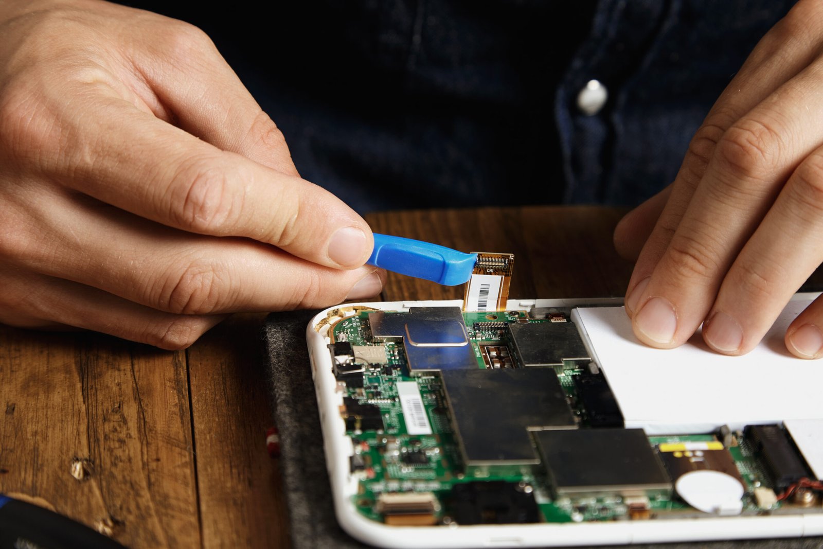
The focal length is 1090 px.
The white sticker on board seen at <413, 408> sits 25 cm from the camera.
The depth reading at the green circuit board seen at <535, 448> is 24 cm.
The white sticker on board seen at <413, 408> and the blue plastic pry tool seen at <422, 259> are 5 cm apart.
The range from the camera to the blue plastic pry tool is 28 cm.
